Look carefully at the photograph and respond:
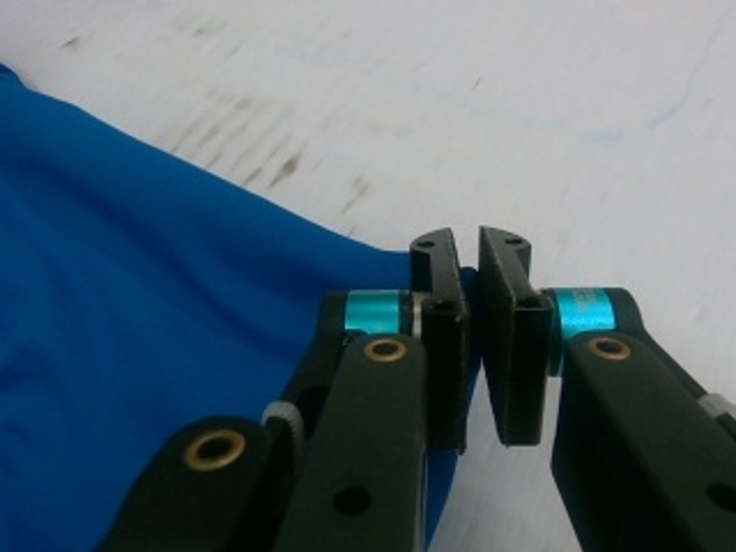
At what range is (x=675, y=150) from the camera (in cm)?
16.3

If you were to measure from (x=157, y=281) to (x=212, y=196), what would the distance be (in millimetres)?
36

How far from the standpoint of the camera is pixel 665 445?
0.051m

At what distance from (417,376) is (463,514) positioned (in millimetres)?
68

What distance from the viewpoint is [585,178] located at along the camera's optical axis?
164mm

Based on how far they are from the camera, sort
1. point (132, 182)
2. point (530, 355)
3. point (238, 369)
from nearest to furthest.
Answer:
point (530, 355) → point (238, 369) → point (132, 182)

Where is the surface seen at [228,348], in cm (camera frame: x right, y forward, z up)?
(-4.3, 16.0, -2.3)

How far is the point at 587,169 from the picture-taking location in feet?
0.544

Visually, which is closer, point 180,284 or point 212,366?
point 212,366

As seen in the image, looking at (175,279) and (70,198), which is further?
(70,198)

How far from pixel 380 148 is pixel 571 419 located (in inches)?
5.62

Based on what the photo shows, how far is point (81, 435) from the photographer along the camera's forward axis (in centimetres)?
14.5

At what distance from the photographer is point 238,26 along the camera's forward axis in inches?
10.40

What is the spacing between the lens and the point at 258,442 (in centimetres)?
5.8

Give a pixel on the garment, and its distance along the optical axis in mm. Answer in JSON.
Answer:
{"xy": [102, 263], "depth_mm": 193}

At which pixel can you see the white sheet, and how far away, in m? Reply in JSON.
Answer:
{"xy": [675, 139], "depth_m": 0.166}

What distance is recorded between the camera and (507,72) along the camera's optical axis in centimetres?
20.3

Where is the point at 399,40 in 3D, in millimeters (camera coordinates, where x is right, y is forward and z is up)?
(15, 230, 109)

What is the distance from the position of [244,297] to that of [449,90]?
4.58 inches
